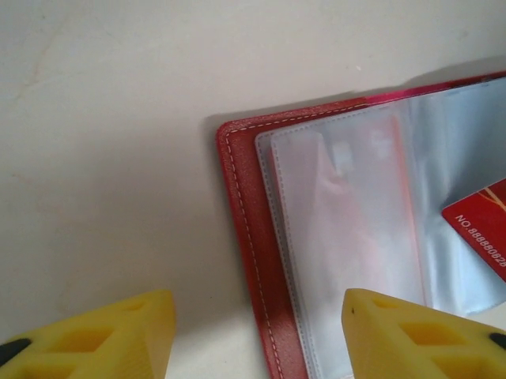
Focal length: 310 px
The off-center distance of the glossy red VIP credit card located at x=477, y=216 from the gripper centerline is 0.085 metres right.
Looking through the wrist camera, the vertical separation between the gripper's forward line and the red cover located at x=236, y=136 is 0.044 metres up.
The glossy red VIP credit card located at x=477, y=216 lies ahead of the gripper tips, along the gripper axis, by 0.035 metres.
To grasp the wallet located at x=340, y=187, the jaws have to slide right.
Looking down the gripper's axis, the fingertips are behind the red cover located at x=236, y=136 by 0.029 metres.
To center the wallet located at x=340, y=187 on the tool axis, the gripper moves 0.030 metres right and 0.024 metres up.
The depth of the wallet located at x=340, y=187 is 0.112 metres.
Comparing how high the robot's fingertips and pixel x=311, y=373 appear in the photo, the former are higher.
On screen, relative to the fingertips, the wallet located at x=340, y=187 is higher.
